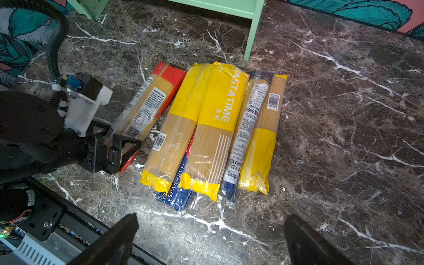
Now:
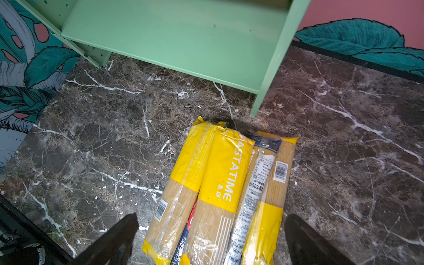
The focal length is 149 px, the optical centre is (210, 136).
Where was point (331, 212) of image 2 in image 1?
[318, 139]
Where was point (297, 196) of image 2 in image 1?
[288, 128]
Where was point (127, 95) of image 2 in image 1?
[122, 45]
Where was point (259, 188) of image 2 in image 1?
[254, 112]
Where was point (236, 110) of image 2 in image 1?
[231, 57]
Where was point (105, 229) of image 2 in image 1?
[100, 169]
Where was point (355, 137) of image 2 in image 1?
[337, 76]
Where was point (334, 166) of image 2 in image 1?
[320, 101]
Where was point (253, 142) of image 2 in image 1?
[248, 75]
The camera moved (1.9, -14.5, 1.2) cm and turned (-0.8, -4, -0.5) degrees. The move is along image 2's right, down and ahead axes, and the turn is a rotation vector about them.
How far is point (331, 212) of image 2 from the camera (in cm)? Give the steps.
Match in image 1: (318, 139)
Lens distortion: small, but non-square pixels can throw off triangulation
Depth by eye ≈ 31.1 cm
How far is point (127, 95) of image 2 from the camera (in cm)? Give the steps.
Match in image 1: (122, 45)
Lens distortion: small, but non-square pixels can throw off triangulation
Depth by eye ≈ 44.2 cm
